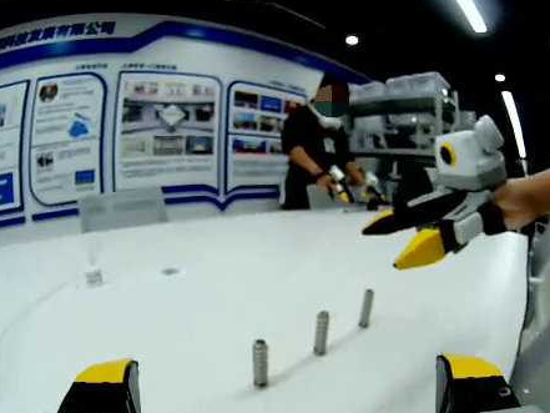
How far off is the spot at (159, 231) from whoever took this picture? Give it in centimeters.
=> Roughly 91.6 cm
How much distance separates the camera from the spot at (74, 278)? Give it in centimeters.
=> Roughly 44.8 cm
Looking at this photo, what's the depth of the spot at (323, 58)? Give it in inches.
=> Roughly 114.4 in
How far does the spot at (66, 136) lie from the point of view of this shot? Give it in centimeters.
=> Roughly 156.1 cm
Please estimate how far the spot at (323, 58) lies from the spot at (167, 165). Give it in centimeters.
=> Roughly 226.4 cm
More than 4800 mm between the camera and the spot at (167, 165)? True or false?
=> False
